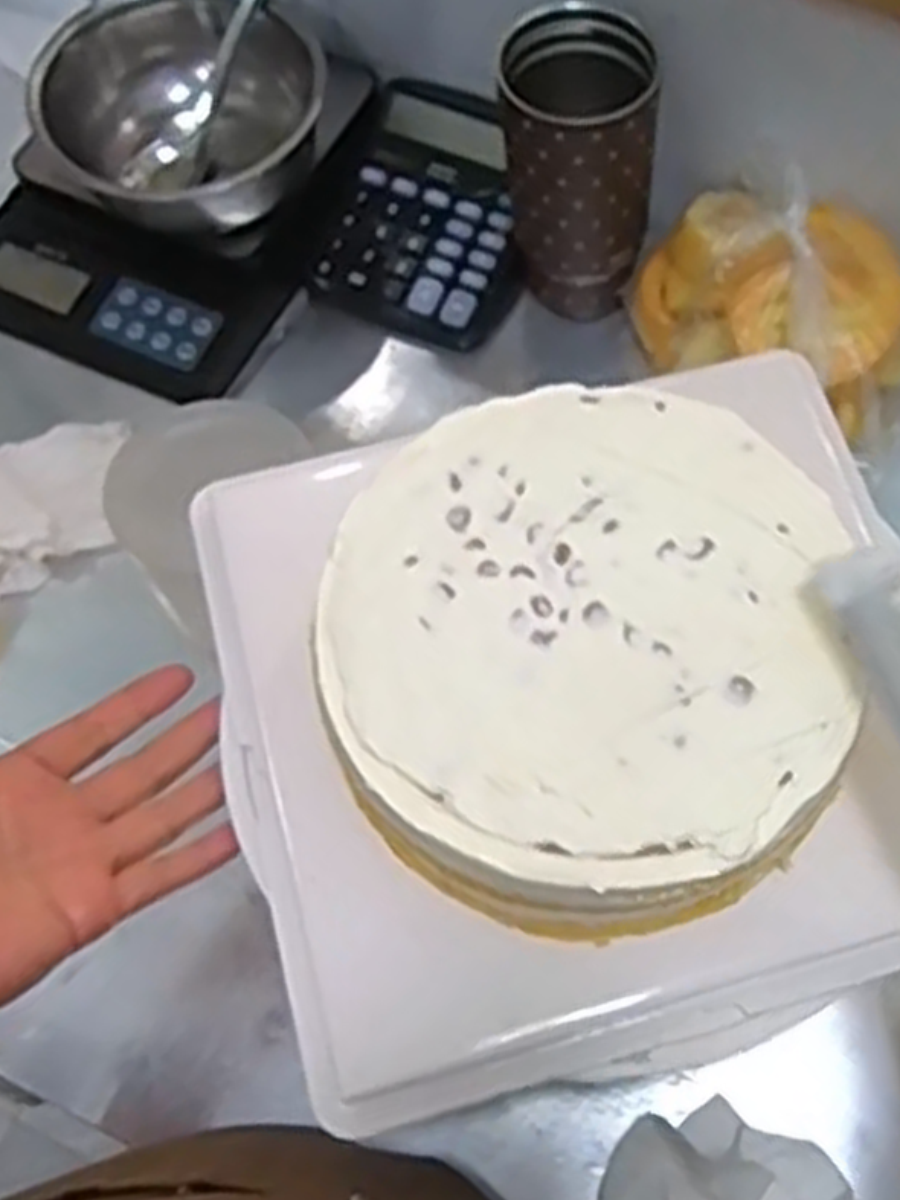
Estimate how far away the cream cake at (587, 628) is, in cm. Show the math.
Endpoints: (580, 385), (580, 937)
Actual size ≈ 20.2 cm
Size in pixels = 937 − 385 = 552 px
Focal length ≈ 1190 px
Depth = focal length × actual size ÷ size in pixels = 1190 × 20.2 ÷ 552 = 43.5 cm
